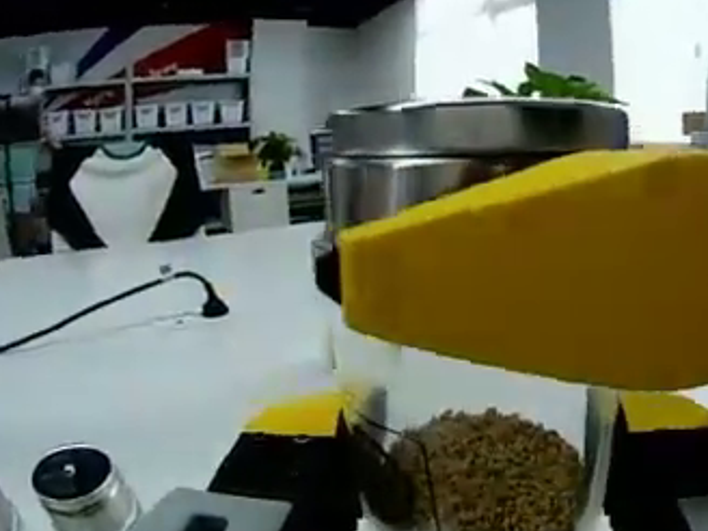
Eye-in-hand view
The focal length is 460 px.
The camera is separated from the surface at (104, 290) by 72 cm.
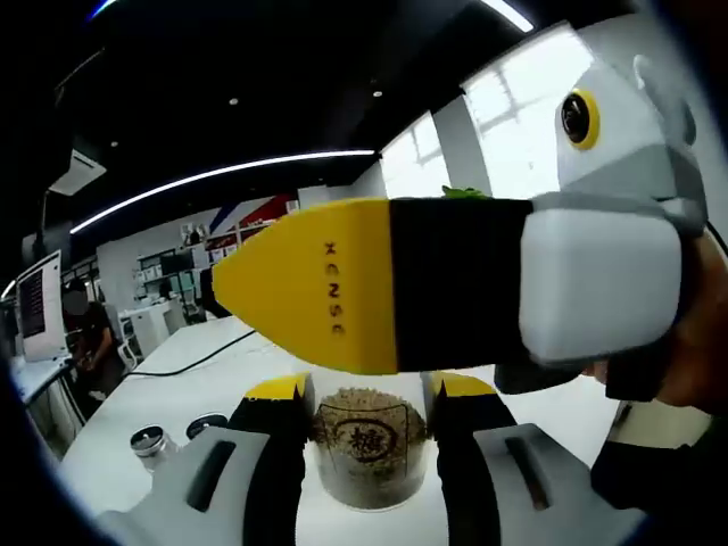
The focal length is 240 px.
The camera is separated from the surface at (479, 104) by 206 cm.
